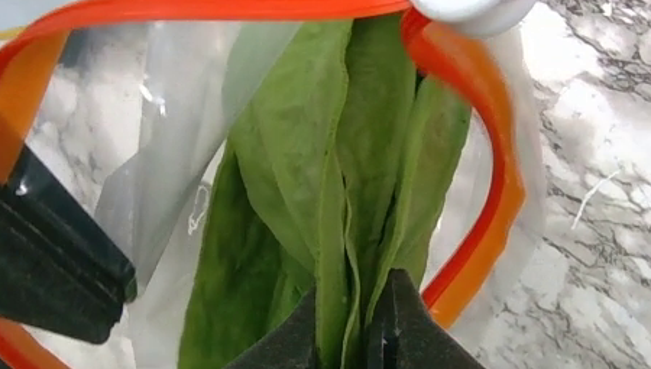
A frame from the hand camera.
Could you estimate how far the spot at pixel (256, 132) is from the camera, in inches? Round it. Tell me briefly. Looking through the camera, the spot at pixel (256, 132) is about 6 inches away.
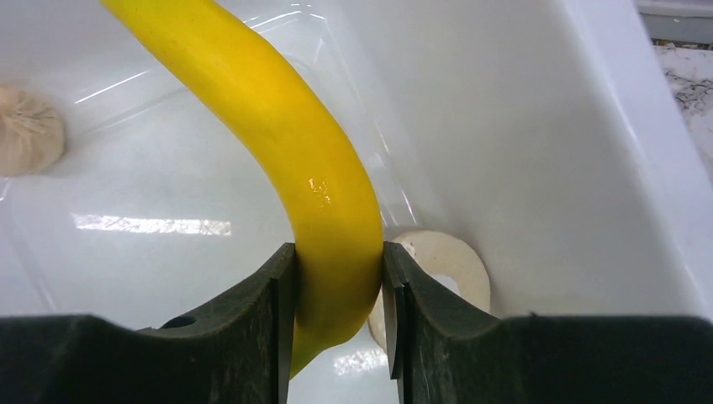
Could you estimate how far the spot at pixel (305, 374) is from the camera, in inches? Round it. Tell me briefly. Looking through the camera, the spot at pixel (305, 374) is about 9 inches away.
